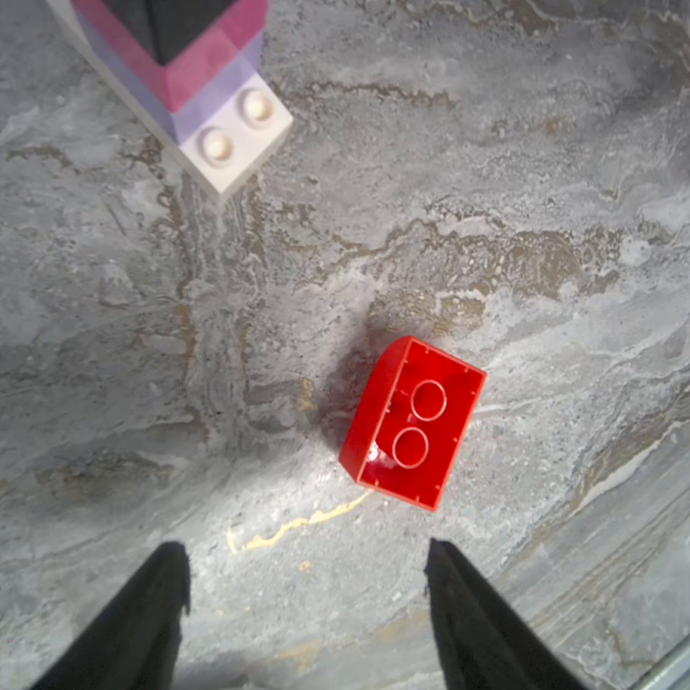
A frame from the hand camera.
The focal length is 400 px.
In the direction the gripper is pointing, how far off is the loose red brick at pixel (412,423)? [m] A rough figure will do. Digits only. 0.05
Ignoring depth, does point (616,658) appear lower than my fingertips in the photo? yes
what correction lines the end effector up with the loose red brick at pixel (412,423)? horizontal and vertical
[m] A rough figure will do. 0.03 to the right / 0.00 up
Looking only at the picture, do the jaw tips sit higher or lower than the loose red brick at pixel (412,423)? lower
